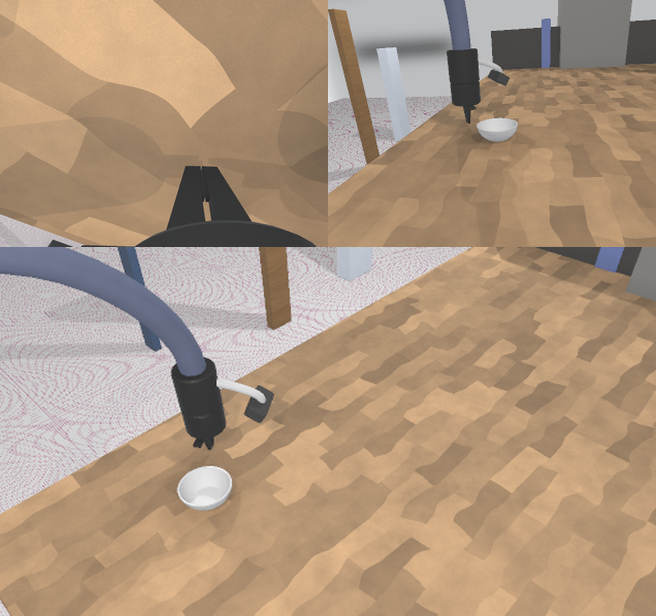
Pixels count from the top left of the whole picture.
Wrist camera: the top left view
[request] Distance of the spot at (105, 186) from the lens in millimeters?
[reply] 148
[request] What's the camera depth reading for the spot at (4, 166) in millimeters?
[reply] 142
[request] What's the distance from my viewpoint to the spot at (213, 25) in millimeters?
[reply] 90
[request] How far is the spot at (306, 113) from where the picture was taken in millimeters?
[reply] 110
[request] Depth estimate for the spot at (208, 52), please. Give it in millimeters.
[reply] 96
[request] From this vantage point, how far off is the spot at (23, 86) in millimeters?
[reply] 110
